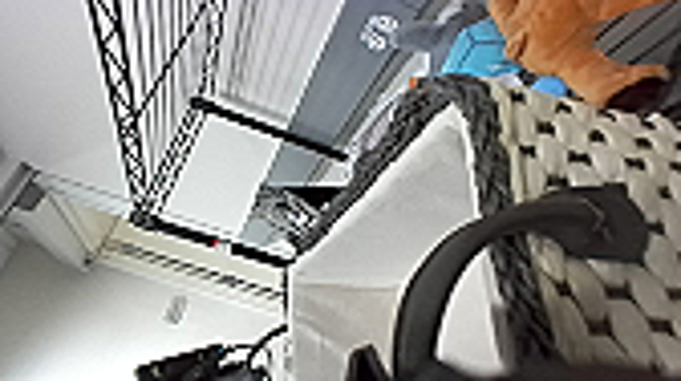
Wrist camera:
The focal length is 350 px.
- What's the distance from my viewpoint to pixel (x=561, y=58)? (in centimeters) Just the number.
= 32.0
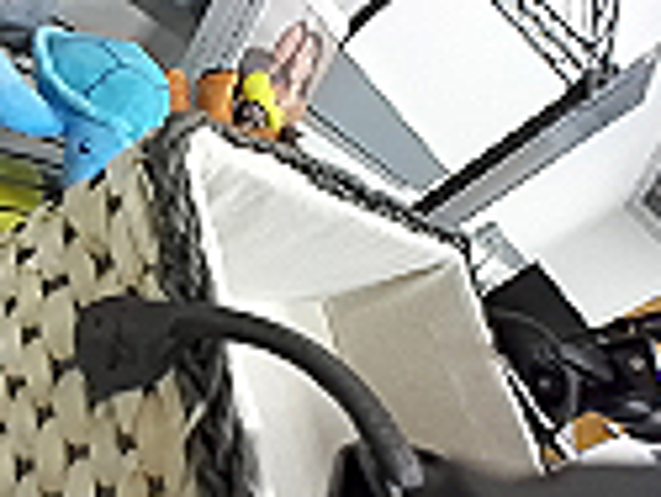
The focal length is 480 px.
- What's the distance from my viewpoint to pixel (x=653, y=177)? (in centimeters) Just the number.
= 306.2
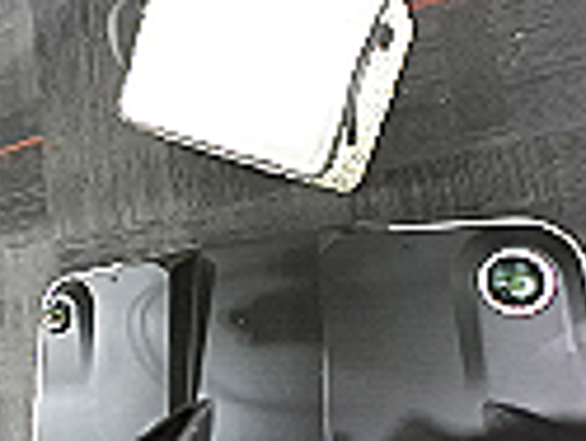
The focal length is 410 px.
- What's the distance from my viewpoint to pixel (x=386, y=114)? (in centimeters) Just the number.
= 67.3
